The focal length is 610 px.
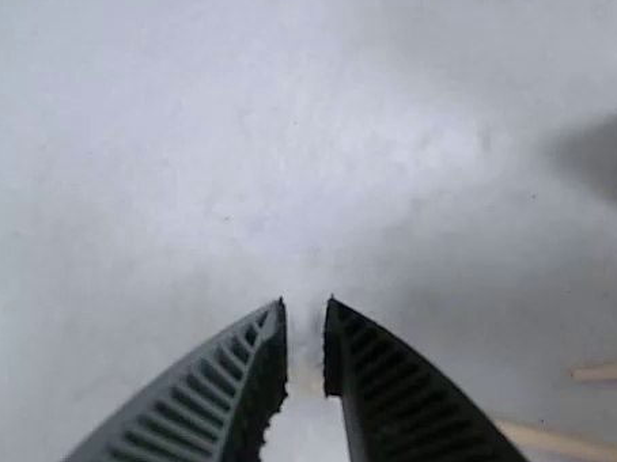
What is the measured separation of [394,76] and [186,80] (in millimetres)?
88

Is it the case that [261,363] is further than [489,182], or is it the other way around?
[489,182]

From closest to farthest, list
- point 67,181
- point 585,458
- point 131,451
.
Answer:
point 131,451
point 585,458
point 67,181

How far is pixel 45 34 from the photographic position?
0.929 ft

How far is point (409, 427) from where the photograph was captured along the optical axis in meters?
0.094

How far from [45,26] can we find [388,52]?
0.527 feet

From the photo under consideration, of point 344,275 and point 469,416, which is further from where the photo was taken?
point 344,275

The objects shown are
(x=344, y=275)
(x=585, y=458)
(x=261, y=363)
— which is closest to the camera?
(x=261, y=363)

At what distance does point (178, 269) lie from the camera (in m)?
0.220

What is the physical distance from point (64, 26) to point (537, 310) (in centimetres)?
23.8

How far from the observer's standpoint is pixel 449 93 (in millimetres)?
237

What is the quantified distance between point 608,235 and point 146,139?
17.5 centimetres

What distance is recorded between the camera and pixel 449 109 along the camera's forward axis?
0.766ft

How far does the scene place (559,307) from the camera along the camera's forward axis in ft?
0.639

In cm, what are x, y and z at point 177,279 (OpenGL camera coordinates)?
(-4.6, -1.7, -21.8)

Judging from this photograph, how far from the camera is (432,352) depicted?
0.638ft

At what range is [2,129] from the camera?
261 mm

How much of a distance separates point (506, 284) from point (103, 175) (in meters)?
0.156

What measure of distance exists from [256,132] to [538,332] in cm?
12.6

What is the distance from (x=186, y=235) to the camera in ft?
0.740

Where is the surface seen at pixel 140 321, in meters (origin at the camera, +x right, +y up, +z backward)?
(-0.057, -0.031, -0.213)

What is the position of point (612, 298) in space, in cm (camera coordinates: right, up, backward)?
(9.6, -2.1, -19.4)

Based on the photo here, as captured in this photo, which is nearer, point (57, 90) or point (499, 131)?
point (499, 131)
